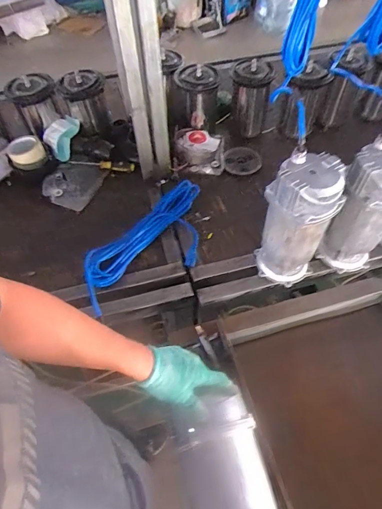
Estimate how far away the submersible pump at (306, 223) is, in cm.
75.1
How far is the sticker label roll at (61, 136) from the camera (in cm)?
107.5
